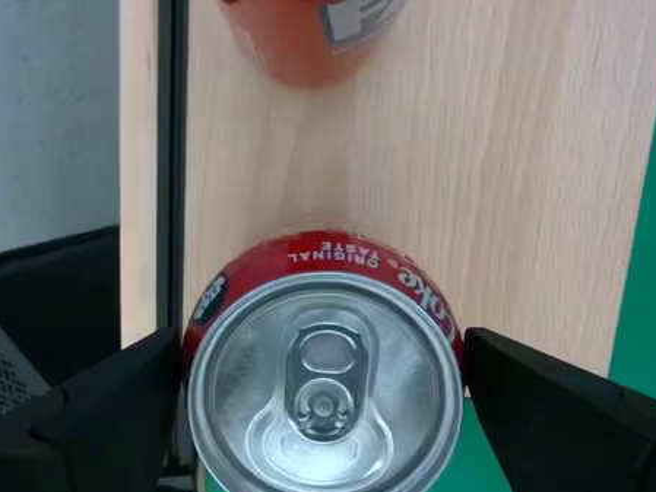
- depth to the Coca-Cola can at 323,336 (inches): 3.6
